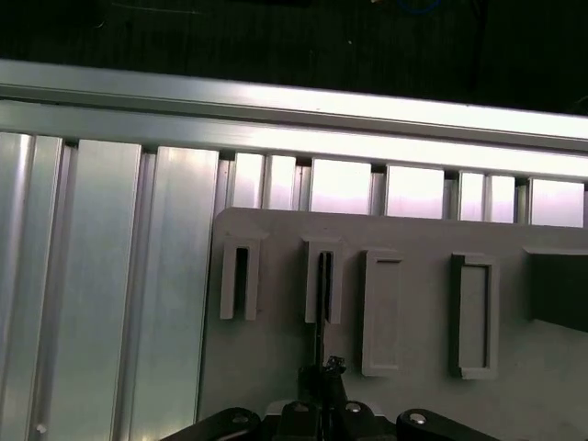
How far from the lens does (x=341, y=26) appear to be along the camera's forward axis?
3.361 feet

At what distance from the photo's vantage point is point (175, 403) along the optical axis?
0.178m

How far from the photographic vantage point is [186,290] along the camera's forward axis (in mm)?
181

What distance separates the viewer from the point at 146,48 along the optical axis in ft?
3.213

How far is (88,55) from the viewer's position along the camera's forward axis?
972 mm

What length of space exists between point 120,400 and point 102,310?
0.147 feet

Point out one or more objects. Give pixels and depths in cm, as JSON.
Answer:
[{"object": "ram", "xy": [322, 294], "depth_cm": 15.7}, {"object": "gray holder block", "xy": [266, 357], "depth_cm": 17.6}, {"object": "nearby table", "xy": [109, 276], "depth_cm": 17.9}]

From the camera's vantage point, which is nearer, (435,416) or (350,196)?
(435,416)

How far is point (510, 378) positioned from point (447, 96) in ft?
3.345

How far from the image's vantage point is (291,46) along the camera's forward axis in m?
1.008

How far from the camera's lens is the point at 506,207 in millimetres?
193

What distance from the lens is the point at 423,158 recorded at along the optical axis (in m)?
0.192

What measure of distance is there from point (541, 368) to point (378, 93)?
954 mm

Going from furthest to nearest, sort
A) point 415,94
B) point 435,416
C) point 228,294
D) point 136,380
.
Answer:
1. point 415,94
2. point 136,380
3. point 228,294
4. point 435,416

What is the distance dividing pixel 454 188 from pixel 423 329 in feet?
0.250

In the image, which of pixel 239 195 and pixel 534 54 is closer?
pixel 239 195

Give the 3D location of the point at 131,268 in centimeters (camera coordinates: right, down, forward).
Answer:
(-8.0, 2.2, 18.1)

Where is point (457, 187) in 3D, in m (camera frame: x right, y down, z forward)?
(0.089, -0.020, 0.194)
